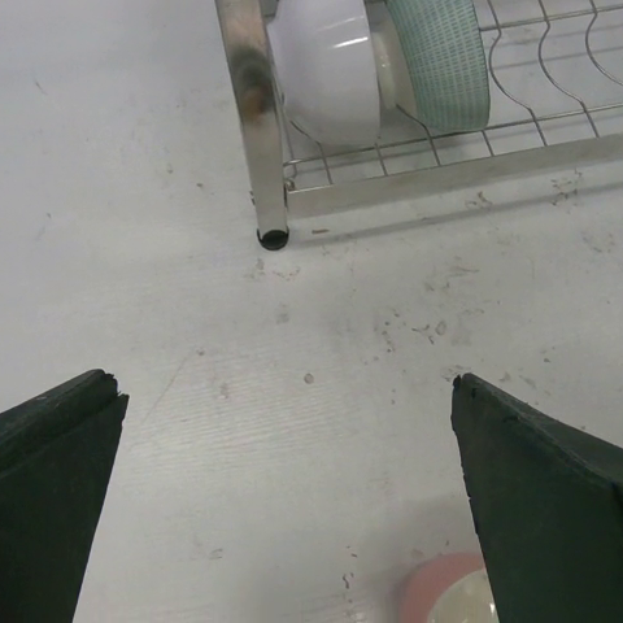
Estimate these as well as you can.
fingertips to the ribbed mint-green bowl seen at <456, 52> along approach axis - 236 mm.
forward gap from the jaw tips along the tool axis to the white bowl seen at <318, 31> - 235 mm.
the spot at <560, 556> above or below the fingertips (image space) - Below.
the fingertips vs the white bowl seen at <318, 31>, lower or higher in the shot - Lower.
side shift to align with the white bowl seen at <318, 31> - Right by 12 mm.
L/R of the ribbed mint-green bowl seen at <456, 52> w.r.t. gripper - Right.
